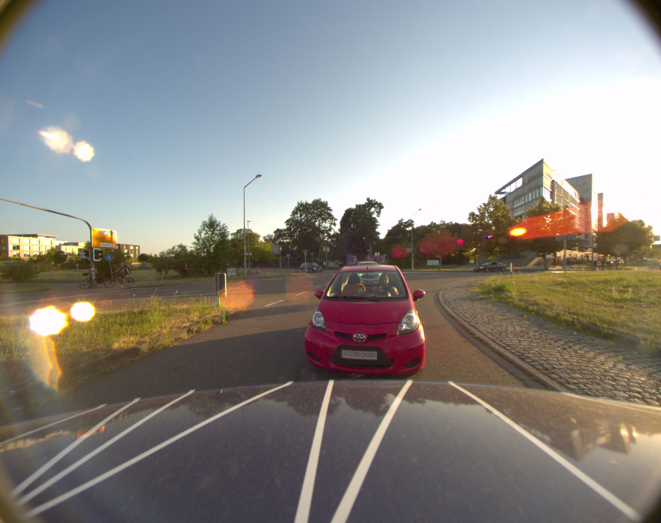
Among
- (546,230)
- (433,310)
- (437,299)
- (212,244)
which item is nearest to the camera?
(433,310)

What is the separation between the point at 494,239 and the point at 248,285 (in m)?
39.9

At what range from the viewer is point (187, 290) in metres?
15.9

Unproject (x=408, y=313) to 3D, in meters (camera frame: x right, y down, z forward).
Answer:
(1.08, 0.70, 3.27)

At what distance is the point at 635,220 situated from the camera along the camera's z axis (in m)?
55.5

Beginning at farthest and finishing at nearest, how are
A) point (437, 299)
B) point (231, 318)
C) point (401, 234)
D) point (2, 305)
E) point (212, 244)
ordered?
point (401, 234), point (212, 244), point (2, 305), point (437, 299), point (231, 318)

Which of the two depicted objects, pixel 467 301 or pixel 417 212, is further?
pixel 417 212

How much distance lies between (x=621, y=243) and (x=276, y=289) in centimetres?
6580

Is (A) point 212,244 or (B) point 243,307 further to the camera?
(A) point 212,244

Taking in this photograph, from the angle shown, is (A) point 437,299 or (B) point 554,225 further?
(B) point 554,225

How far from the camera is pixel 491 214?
40.1 metres

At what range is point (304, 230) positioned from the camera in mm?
66473

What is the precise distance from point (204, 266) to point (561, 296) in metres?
31.2

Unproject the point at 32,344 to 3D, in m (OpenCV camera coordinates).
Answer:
(-5.78, 1.55, 4.49)

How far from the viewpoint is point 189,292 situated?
1456 centimetres

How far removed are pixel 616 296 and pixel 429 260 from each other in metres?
59.3

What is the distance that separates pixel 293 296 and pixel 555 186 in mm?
95297

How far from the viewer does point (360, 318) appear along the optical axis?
313 cm

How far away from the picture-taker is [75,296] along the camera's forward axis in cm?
1401

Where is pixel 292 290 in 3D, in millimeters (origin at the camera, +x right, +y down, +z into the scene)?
(-2351, 1598, 13961)

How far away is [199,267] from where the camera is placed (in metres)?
27.8

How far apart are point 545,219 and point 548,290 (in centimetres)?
4051

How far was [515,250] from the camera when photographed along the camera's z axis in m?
37.9
